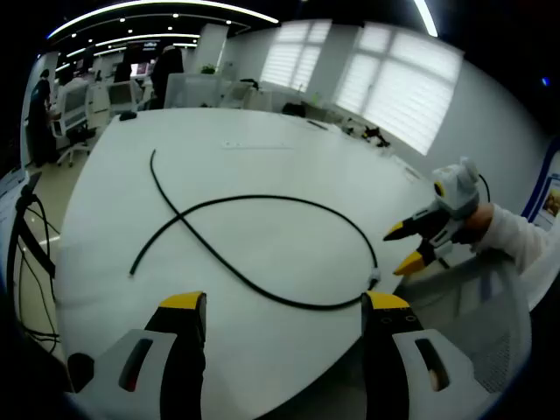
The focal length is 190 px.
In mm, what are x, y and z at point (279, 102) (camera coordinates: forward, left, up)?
(1831, 35, 1234)

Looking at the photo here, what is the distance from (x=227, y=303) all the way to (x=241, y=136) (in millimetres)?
605

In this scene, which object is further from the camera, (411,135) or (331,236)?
(411,135)

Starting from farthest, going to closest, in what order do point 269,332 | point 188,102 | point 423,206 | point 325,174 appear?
point 188,102, point 423,206, point 325,174, point 269,332

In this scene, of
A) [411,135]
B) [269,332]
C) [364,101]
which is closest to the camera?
[269,332]

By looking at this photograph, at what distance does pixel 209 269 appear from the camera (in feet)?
0.767

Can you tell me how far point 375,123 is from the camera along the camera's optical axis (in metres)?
2.026

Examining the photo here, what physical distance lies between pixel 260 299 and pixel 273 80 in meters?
3.909

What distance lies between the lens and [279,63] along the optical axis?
2768 millimetres

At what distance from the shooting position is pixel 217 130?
63.8 cm

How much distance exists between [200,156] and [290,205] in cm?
28.0

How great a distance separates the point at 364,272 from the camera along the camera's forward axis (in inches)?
12.32

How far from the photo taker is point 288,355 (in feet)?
0.568

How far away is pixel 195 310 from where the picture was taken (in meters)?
0.081

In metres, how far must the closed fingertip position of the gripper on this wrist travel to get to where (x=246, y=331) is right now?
0.118

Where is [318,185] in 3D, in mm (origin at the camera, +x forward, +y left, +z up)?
(521, -104, 78)

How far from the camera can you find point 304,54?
7.717 feet

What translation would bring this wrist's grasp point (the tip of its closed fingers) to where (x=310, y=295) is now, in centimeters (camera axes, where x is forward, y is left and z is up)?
(13.5, -3.7, -6.3)

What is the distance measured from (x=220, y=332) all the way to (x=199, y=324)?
12.7cm

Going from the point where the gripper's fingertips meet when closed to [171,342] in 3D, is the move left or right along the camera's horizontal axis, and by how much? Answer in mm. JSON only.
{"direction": "left", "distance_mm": 51}

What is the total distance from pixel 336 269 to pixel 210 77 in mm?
1478

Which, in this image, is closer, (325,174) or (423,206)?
(325,174)

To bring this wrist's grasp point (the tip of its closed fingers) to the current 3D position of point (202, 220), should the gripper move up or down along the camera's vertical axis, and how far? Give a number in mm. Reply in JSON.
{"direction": "up", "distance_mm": 45}

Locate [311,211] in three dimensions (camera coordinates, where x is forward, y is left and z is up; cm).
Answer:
(41.1, -6.3, 0.2)

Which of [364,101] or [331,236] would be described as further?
[364,101]

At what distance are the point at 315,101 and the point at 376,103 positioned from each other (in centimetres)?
93.8

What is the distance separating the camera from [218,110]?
904mm
